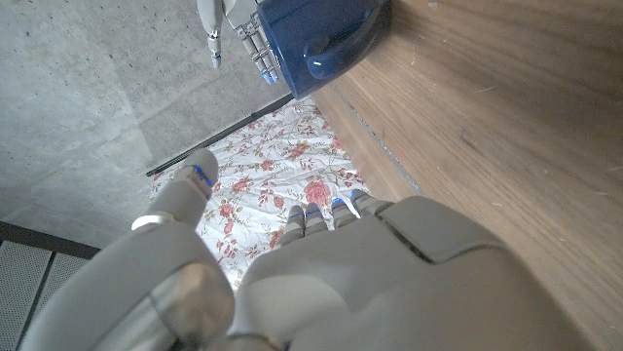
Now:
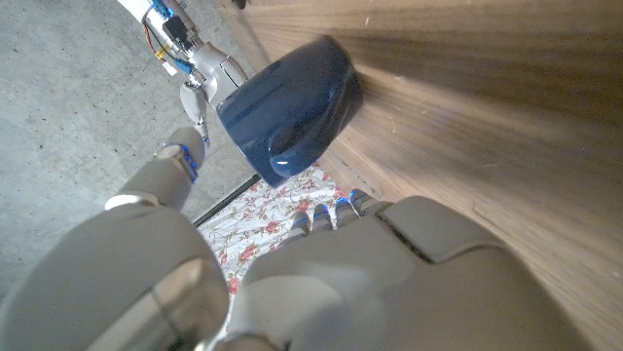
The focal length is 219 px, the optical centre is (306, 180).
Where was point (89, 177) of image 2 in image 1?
[81, 81]
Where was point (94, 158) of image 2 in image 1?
[87, 60]
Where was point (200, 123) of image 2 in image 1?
[214, 36]
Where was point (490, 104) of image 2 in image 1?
[500, 29]
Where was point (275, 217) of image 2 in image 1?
[271, 156]
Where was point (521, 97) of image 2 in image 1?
[524, 21]
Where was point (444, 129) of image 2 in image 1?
[458, 57]
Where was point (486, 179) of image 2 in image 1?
[479, 104]
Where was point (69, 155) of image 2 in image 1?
[59, 50]
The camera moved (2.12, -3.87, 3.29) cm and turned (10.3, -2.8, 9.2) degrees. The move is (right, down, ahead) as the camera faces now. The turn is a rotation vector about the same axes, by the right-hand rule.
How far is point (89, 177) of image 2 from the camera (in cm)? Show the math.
Same point in image 1: (81, 81)
Lens distortion: small, but non-square pixels can throw off triangulation
Depth by eye ≈ 80.3 cm
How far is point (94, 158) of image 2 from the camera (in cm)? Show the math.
Same point in image 1: (87, 60)
Lens distortion: small, but non-square pixels can throw off triangulation
Depth by eye ≈ 78.0 cm
